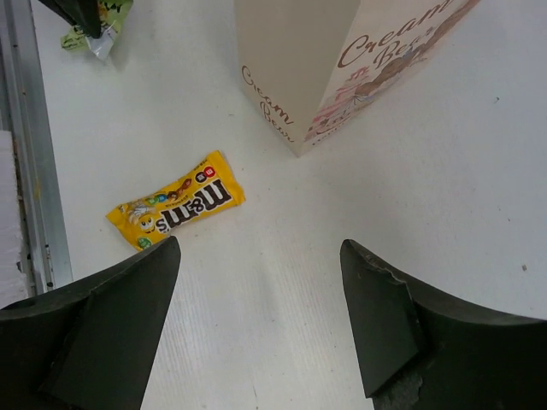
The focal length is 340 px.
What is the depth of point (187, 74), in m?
0.396
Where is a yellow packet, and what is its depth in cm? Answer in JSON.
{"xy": [208, 191], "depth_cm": 34.6}
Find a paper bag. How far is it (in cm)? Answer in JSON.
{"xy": [318, 59], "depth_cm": 22.5}
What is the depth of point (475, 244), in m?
0.373
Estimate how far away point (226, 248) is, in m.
0.358
